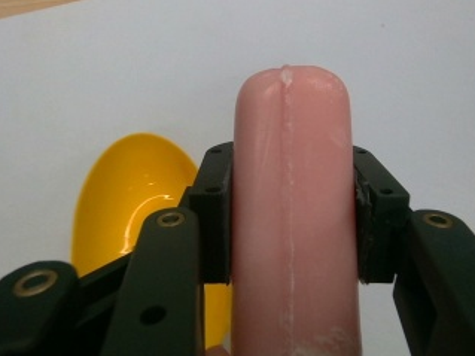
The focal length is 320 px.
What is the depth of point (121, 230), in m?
0.183
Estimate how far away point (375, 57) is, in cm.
28.7
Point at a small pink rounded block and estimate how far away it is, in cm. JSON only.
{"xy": [294, 255], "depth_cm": 7.5}
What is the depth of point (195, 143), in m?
0.239
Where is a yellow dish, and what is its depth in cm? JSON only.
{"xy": [143, 173], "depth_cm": 18.5}
